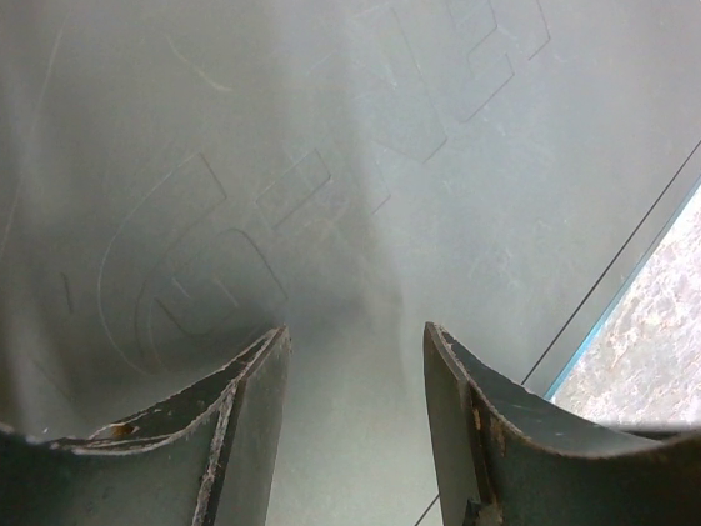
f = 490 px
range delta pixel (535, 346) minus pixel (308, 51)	6.0cm
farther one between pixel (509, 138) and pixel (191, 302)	pixel (509, 138)
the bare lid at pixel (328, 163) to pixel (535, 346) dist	12.3cm
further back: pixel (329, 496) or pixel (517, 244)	pixel (517, 244)
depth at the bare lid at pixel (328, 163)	15.7cm
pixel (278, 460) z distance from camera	15.6cm
